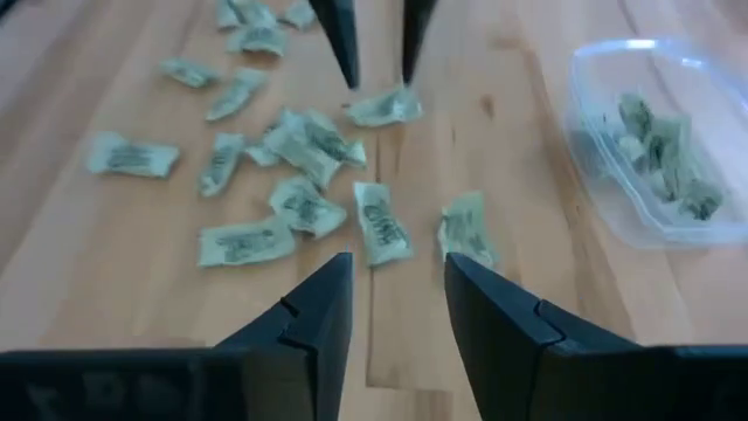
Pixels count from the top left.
Question: Does the green-and-white packet at x=118, y=156 appear on the left or right relative to the tool tip?
A: left
B: right
Answer: A

Question: what move, relative to the hand itself, reaches the packet-filled container at x=658, y=69
A: 22.2 centimetres to the right, 5.5 centimetres up, 23.1 centimetres forward
B: 22.2 centimetres to the left, 5.5 centimetres down, 23.1 centimetres forward
C: 22.2 centimetres to the left, 5.5 centimetres up, 23.1 centimetres forward
D: 22.2 centimetres to the right, 5.5 centimetres down, 23.1 centimetres forward
Answer: A

Question: After a 32 centimetres push forward along its pointing axis, is the end effector still shy of the green-and-white packet at x=118, y=156?
A: No
B: Yes
Answer: A

